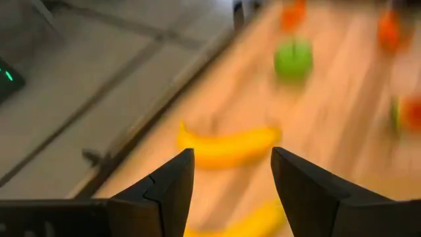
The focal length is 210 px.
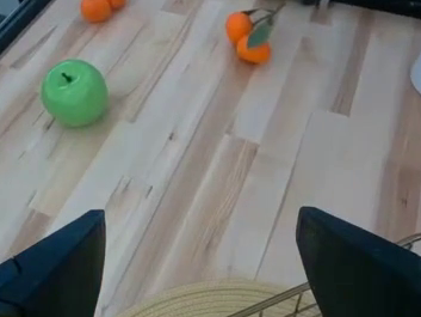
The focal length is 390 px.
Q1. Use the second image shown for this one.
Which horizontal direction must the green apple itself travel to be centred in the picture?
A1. right

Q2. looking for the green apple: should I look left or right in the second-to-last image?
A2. right

